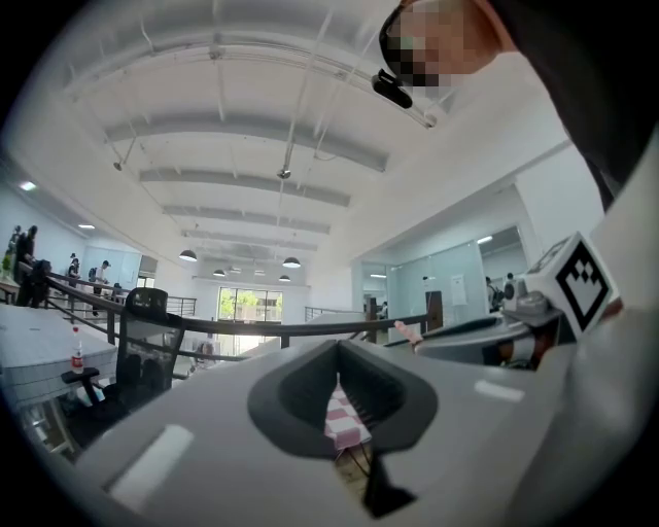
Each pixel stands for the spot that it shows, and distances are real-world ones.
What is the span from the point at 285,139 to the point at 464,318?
481.7 centimetres

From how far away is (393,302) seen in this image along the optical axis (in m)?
4.558

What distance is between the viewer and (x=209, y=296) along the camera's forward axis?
5201 millimetres

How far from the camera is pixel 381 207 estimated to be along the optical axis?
278.4 centimetres

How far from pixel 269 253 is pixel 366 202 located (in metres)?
4.509

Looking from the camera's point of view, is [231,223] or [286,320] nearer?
[231,223]

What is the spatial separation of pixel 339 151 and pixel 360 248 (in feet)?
6.524

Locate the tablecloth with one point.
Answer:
(345, 423)

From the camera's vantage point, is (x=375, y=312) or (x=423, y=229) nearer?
(x=423, y=229)

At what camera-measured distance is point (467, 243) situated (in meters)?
2.811

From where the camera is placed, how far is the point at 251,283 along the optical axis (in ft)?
18.751

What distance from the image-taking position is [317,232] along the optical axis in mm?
5036

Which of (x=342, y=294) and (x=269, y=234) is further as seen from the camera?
(x=269, y=234)

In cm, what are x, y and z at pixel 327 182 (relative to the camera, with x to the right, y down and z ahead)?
(-13.1, -186.3, 329.1)

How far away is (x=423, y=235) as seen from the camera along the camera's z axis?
2.891 m

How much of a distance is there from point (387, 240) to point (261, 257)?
5145mm

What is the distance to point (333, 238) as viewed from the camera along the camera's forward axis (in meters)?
4.936

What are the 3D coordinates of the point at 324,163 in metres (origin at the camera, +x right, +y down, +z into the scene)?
(-0.172, -1.976, 2.710)
